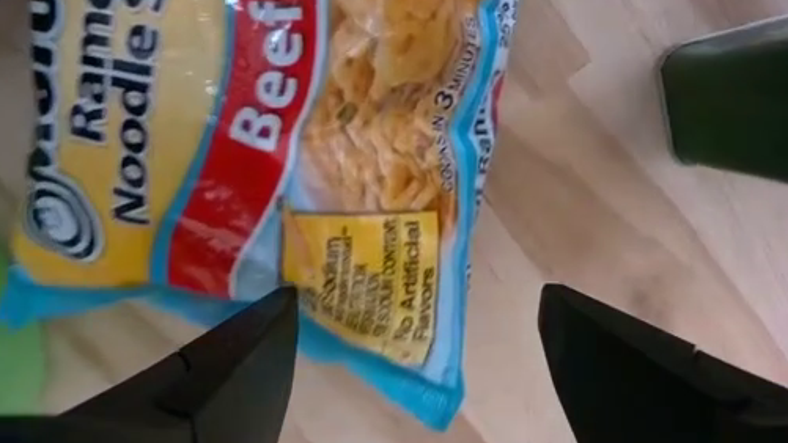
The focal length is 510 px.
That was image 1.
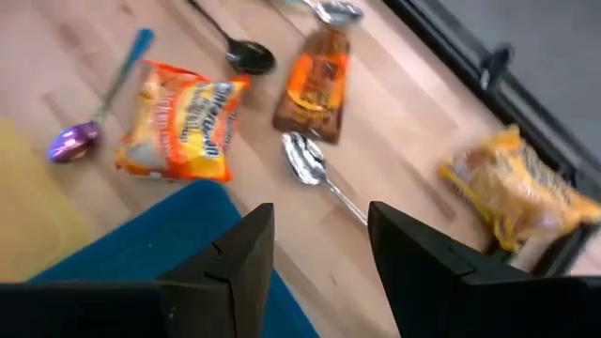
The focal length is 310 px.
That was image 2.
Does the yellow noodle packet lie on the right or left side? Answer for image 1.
left
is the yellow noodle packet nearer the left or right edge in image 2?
right
